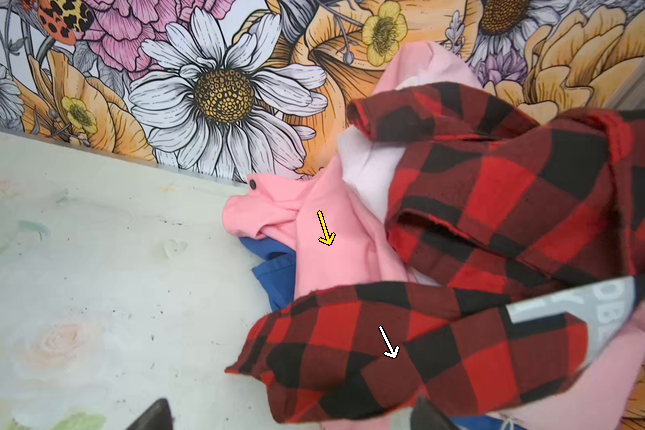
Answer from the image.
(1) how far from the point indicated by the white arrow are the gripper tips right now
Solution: 12.8 cm
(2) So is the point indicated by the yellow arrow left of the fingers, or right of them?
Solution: Right
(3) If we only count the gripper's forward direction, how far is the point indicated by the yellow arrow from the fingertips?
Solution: 19.7 cm
